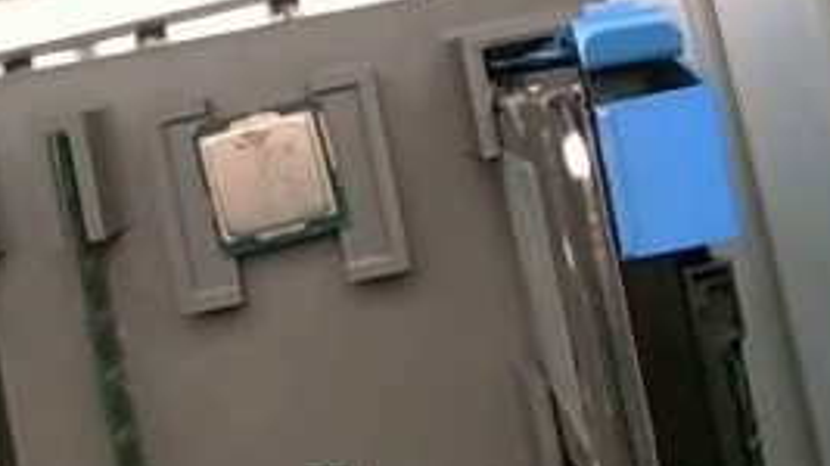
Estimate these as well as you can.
the processor chip measured width ... 3.4 centimeters
